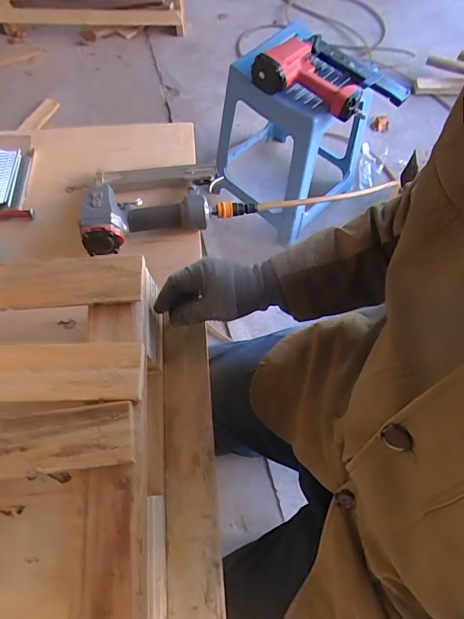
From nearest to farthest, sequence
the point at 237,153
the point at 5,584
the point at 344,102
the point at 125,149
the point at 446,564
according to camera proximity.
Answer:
the point at 446,564 < the point at 5,584 < the point at 125,149 < the point at 344,102 < the point at 237,153

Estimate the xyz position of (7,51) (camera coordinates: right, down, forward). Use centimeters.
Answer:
(-82.3, -94.5, 145.4)

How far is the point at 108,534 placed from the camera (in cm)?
36.9

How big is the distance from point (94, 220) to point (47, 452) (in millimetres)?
338

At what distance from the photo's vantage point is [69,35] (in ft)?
5.048

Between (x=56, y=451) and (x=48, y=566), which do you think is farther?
(x=48, y=566)

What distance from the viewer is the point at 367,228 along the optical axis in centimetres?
47.9

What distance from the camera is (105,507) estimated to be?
0.378 m

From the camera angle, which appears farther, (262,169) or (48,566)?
(262,169)

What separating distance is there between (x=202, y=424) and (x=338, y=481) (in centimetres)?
18.2

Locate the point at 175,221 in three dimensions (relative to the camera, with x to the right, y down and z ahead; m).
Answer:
(-0.091, -0.141, 0.635)

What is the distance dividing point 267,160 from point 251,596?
134.7 cm

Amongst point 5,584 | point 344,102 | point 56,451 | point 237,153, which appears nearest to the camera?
point 56,451

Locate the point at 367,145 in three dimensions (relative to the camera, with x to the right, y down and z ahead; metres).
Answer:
(0.528, -0.641, 1.546)

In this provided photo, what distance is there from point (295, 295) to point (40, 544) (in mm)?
431

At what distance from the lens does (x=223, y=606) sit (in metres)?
0.434

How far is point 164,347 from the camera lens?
0.555 metres

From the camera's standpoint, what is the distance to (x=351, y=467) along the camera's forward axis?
1.067 feet

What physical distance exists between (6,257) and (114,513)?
0.436 m

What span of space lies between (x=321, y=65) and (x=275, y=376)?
3.002 ft

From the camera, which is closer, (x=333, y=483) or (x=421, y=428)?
(x=421, y=428)

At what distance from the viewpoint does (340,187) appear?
4.536 ft

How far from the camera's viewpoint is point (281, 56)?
1.009 metres
